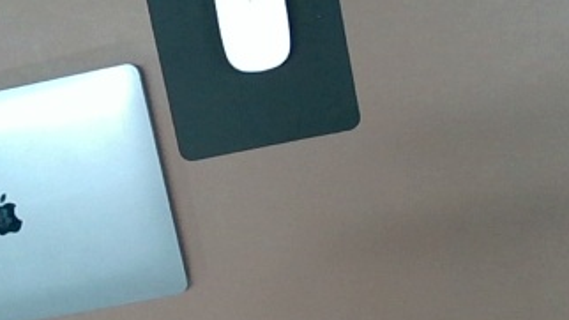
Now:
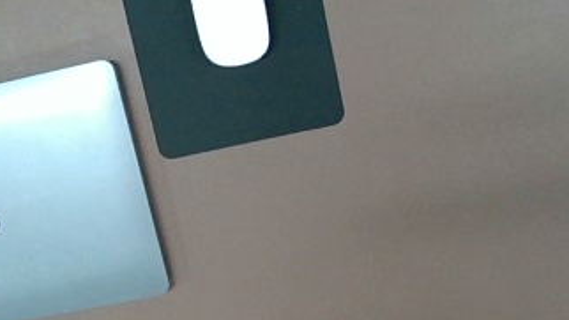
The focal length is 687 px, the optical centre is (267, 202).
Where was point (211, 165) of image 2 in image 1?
[230, 167]
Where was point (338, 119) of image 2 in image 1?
[354, 124]
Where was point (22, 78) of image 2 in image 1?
[47, 80]
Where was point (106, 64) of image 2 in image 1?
[131, 68]
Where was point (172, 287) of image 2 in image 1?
[189, 286]
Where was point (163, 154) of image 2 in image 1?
[184, 156]
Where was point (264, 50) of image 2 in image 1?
[284, 57]
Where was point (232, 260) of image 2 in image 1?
[249, 261]
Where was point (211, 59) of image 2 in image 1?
[233, 65]
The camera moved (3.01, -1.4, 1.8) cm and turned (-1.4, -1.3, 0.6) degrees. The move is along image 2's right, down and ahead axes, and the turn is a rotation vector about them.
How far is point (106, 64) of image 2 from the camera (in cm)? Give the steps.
Same point in image 1: (131, 68)
Lens distortion: small
Without the rotation = (131, 68) rotated by (1.4, 1.3, -0.6) degrees = (145, 52)
Parallax in x = 145 - 106 = 39 px
Pixels from centre = 145 - 267 = -122 px
Depth = (focal length * move right - pixels from centre * move ahead) / parallax = (687 * 3.01 - (-122) * 1.8) / 39 = (2067.87 - (-219.6)) / 39 = 2287.47 / 39 = 58.7 cm
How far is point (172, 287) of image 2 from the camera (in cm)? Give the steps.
Same point in image 1: (189, 286)
Lens distortion: small
Without the rotation = (189, 286) rotated by (1.4, 1.3, -0.6) degrees = (206, 270)
Parallax in x = 206 - 172 = 34 px
Pixels from centre = 206 - 267 = -61 px
Depth = (focal length * move right - pixels from centre * move ahead) / parallax = (687 * 3.01 - (-61) * 1.8) / 34 = (2067.87 - (-109.8)) / 34 = 2177.67 / 34 = 64.0 cm
